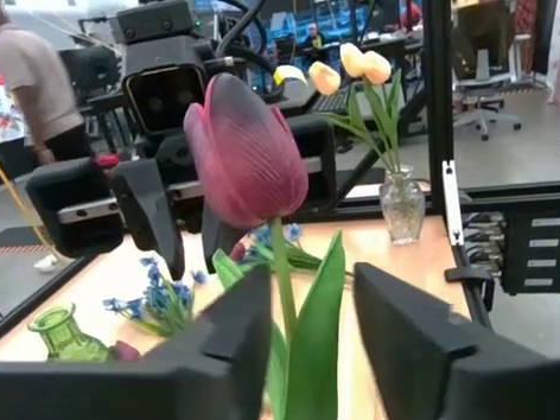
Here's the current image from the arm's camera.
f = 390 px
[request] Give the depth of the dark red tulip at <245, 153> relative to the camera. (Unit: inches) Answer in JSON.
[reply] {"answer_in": 4.3}
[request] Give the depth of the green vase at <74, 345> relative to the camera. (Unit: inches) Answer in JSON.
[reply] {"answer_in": 17.3}
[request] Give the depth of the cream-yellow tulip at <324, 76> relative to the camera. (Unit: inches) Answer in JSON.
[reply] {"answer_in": 19.9}
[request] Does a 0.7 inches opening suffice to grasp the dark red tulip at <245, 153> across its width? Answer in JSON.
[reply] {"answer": false}
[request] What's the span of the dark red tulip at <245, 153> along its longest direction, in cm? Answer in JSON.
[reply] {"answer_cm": 4.6}
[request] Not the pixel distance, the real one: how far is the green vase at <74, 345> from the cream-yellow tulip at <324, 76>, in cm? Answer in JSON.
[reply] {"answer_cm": 45.1}
